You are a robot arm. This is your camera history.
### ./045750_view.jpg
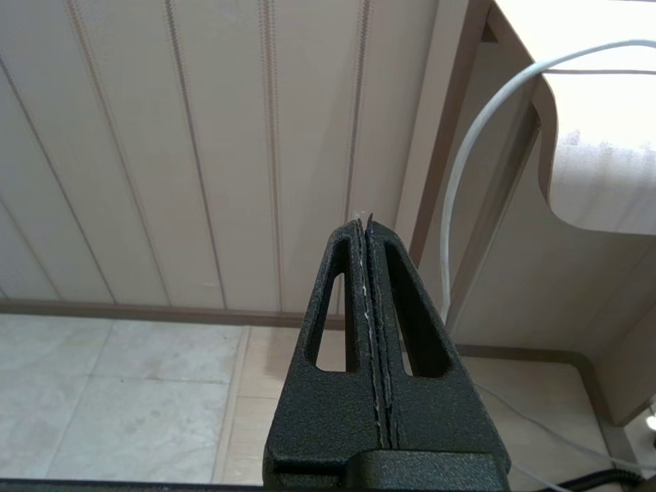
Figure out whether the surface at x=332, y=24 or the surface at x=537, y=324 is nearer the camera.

surface at x=332, y=24

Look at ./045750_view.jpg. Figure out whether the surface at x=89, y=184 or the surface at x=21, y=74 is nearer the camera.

surface at x=21, y=74

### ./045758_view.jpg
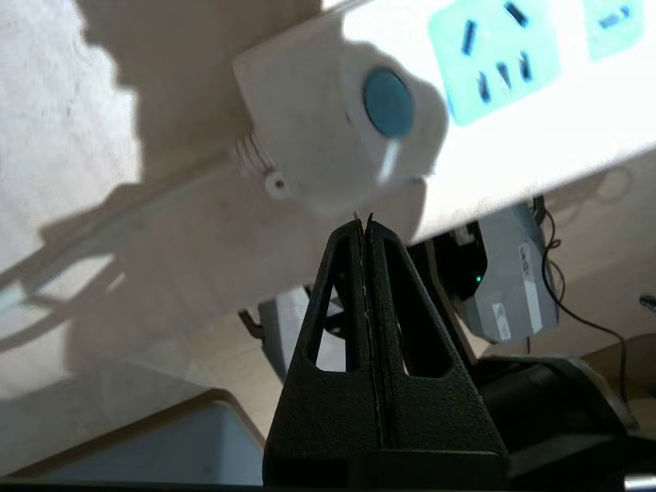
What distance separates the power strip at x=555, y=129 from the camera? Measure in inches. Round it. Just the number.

7

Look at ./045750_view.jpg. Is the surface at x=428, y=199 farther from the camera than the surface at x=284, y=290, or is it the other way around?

surface at x=284, y=290

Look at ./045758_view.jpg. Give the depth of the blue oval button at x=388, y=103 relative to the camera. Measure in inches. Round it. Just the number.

5

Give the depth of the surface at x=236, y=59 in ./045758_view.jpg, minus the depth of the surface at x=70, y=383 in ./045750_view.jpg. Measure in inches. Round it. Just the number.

-27

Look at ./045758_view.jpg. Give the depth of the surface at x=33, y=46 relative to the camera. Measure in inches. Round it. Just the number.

5

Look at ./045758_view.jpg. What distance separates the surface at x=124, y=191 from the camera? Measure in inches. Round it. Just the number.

6

